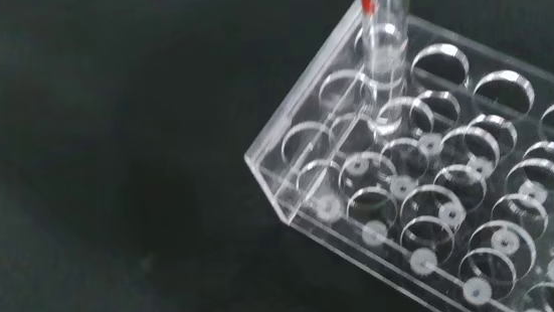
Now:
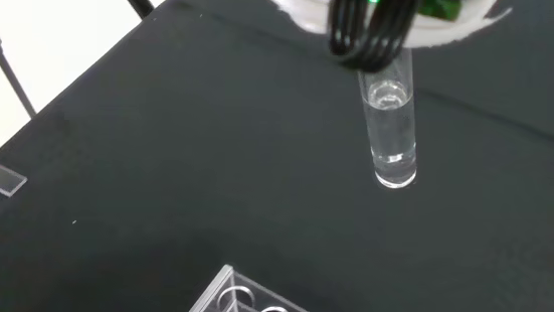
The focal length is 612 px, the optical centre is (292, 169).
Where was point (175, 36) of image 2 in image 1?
out of view
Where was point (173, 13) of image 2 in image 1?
out of view
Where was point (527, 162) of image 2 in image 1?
out of view
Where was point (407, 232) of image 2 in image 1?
out of view
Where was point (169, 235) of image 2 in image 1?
out of view
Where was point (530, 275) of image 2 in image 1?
out of view
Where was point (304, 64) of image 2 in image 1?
out of view
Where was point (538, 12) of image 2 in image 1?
out of view
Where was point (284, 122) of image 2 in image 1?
out of view
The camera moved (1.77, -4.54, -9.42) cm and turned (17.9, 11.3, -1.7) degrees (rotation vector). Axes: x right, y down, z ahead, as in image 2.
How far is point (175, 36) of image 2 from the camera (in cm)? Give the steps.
Same point in image 1: out of view, so can't triangulate
Depth by eye ≈ 56.2 cm
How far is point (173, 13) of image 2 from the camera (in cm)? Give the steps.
Same point in image 1: out of view, so can't triangulate
Depth by eye ≈ 58.3 cm
